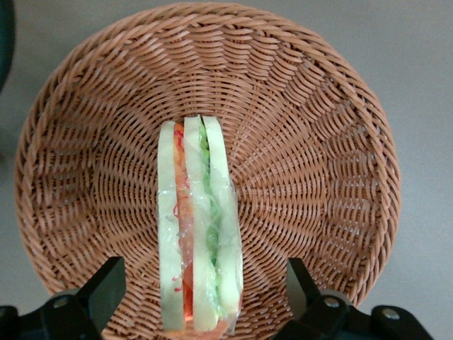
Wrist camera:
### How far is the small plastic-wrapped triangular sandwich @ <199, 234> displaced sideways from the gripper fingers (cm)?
Around 0.5 cm to the left.

